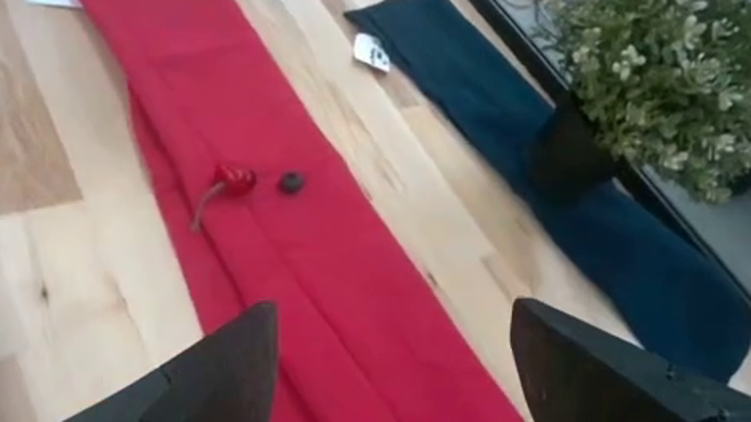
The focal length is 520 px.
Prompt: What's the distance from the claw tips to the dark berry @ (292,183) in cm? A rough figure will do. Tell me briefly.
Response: 24 centimeters, roughly.

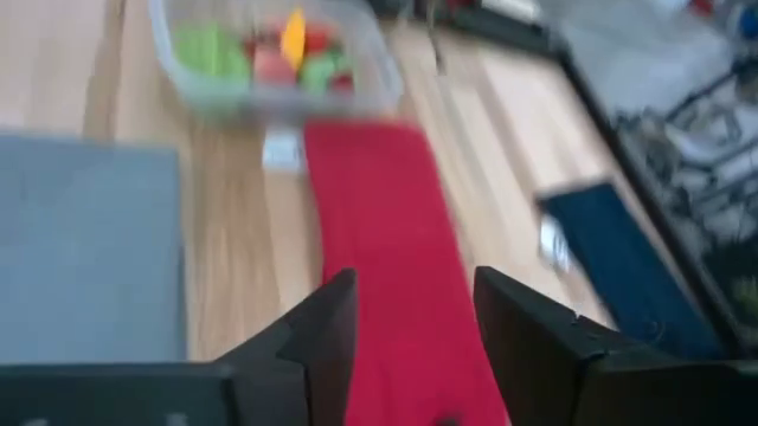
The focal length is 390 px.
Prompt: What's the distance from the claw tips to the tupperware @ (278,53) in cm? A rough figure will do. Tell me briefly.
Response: 23 centimeters, roughly.

